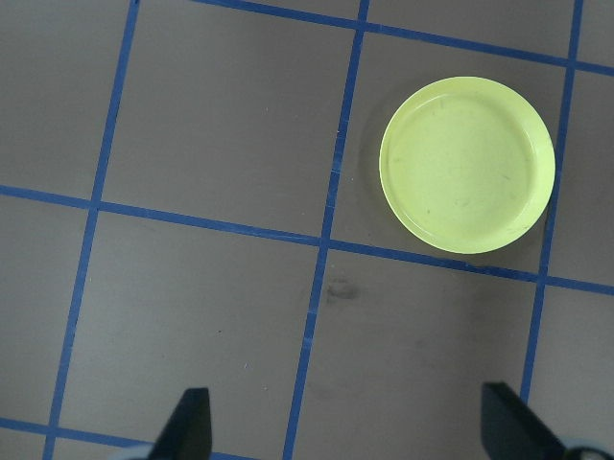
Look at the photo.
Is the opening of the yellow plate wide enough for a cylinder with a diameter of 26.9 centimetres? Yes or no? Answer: No.
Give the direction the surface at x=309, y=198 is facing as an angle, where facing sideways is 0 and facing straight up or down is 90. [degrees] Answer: 90
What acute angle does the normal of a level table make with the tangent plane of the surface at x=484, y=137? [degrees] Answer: 88
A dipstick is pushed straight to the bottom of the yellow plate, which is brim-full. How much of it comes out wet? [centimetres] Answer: 1.4
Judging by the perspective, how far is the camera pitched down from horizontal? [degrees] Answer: 88
